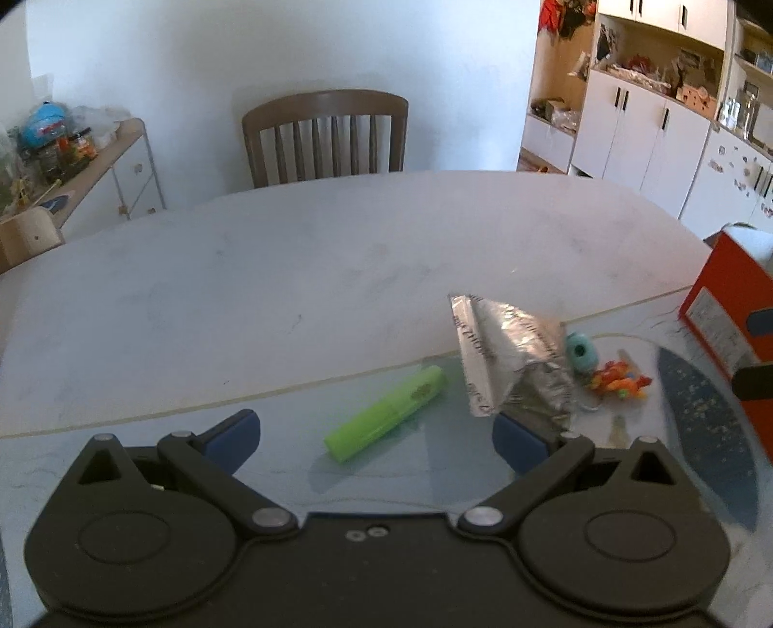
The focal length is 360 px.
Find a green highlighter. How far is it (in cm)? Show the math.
Position in the image: (386, 413)
Edges: (377, 400), (396, 428)
Size in the image = √((396 - 377)² + (428 - 400)²) = 34 px
Real size ≈ 1.9 cm
Depth = focal length × real size / size in the image = 360 × 1.9 / 34 = 20.1 cm
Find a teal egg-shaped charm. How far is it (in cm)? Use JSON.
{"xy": [581, 352], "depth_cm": 21.4}
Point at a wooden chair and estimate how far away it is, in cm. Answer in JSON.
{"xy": [326, 105], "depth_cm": 82.0}
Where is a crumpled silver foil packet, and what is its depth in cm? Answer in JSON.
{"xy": [507, 357], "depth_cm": 18.9}
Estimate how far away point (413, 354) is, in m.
0.243
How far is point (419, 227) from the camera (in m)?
0.355
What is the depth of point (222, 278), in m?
0.297
